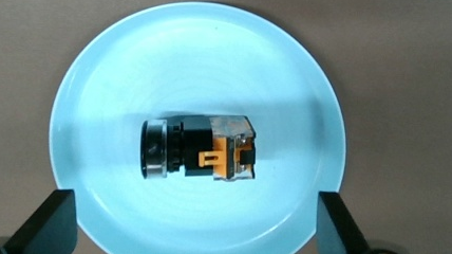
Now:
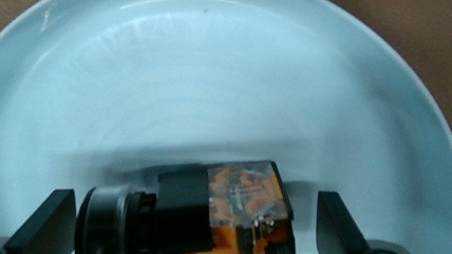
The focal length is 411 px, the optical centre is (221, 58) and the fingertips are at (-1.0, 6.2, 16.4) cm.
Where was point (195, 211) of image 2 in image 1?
[205, 131]
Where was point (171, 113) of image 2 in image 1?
[190, 84]
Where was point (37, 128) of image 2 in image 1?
[110, 88]
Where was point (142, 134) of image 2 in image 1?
[171, 96]
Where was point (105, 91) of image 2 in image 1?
[153, 68]
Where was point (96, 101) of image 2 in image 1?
[147, 74]
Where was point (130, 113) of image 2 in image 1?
[166, 82]
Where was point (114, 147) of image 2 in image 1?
[154, 102]
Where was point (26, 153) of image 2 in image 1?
[101, 103]
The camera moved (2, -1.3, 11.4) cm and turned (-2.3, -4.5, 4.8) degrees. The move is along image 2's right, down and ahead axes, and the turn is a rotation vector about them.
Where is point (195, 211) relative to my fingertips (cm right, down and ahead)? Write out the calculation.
Same point in image 1: (205, 131)
Lens distortion: small
With the camera's turn undone = (205, 131) rotated by (2.3, 4.5, -4.8) degrees = (243, 114)
Disparity in y = 114 − 211 = -97 px
Pixels from centre = 114 − 58 = 56 px
Depth = (focal length × move down − pixels from centre × move ahead) / disparity = (411 × (-1.3) − 56 × 11.4) / (-97) = (-534.3 − 638.4) / (-97) = -1172.7 / (-97) = 12.1 cm
Right of the camera = (x − centre x) × depth / focal length = (195 − 221) × 12.1 / 411 = -0.8 cm
Down from the camera = (y − centre y) × depth / focal length = (211 − 58) × 12.1 / 411 = 4.5 cm
Offset = (right, down, depth) − fingertips = (-0.8, 4.5, 12.1) − (-1.0, 6.2, 16.4) = (0.2, -1.7, -4.3) cm
Would closing now pinch that exact spot? no
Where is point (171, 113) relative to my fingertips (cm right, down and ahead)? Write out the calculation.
Same point in image 1: (190, 84)
Lens distortion: small
With the camera's turn undone = (190, 84) rotated by (2.3, 4.5, -4.8) degrees = (224, 69)
Disparity in x = 224 − 171 = 53 px
Pixels from centre = 224 − 221 = 3 px
Depth = (focal length × move right − pixels from centre × move ahead) / disparity = (411 × 2 − 3 × 11.4) / 53 = (822 − 34.2) / 53 = 787.8 / 53 = 14.9 cm
Right of the camera = (x − centre x) × depth / focal length = (171 − 221) × 14.9 / 411 = -1.8 cm
Down from the camera = (y − centre y) × depth / focal length = (113 − 58) × 14.9 / 411 = 2.0 cm
Offset = (right, down, depth) − fingertips = (-1.8, 2.0, 14.9) − (-1.0, 6.2, 16.4) = (-0.8, -4.2, -1.5) cm
Would closing now pinch that exact spot? no
